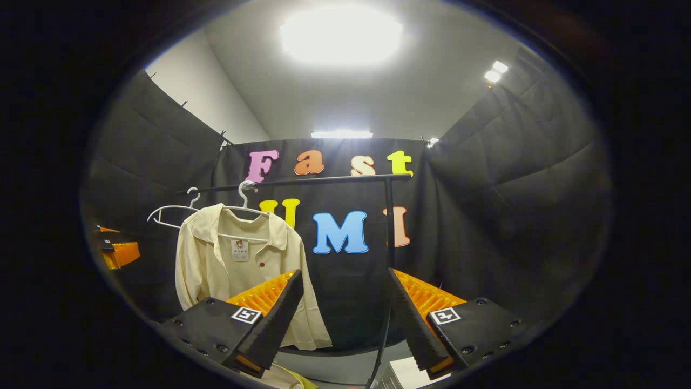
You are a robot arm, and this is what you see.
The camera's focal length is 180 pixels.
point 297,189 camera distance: 115.0 cm.
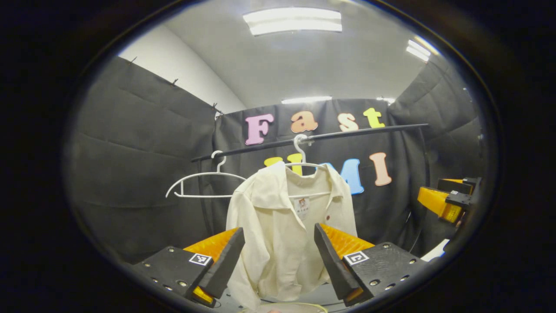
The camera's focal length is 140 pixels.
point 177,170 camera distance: 87.4 cm.
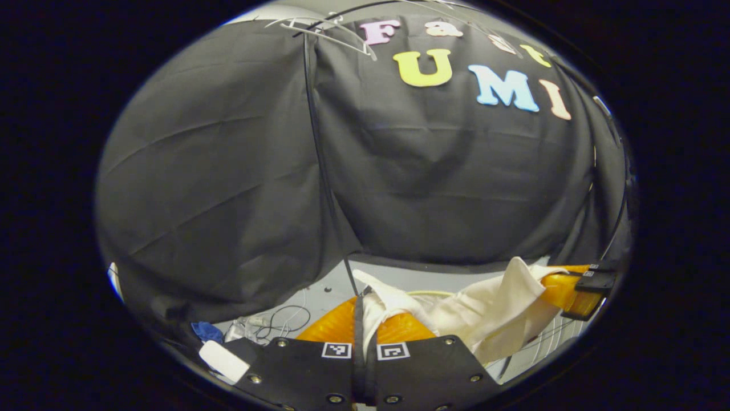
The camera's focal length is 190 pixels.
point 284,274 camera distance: 65.3 cm.
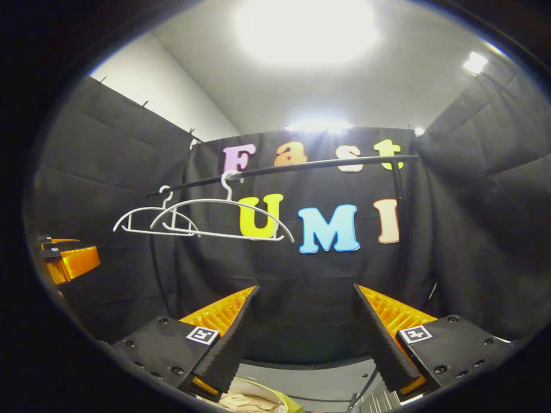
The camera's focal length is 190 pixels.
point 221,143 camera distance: 140.4 cm.
